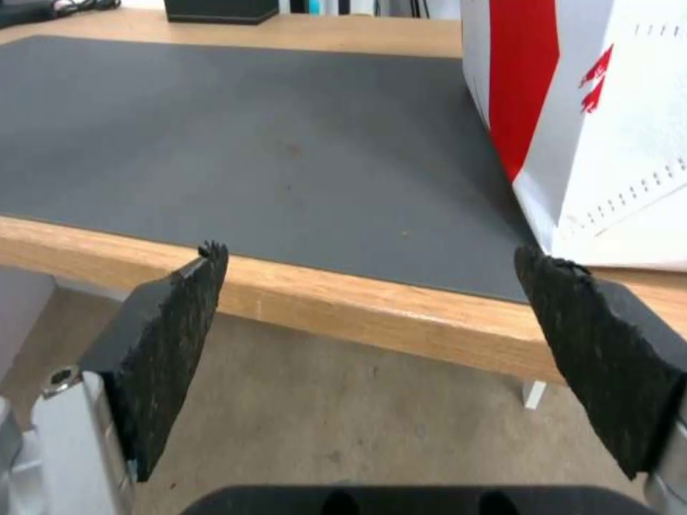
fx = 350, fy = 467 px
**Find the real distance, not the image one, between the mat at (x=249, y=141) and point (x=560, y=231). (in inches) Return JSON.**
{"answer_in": 10.7}

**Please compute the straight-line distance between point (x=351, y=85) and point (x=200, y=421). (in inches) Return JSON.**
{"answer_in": 36.8}

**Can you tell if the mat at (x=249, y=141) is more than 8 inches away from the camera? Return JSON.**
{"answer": true}

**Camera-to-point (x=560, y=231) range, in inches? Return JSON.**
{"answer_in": 8.4}

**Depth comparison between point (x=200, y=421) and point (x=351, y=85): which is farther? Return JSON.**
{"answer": "point (x=200, y=421)"}

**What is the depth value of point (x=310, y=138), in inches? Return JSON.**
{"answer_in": 13.7}

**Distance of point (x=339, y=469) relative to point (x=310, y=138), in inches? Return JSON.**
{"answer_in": 32.4}

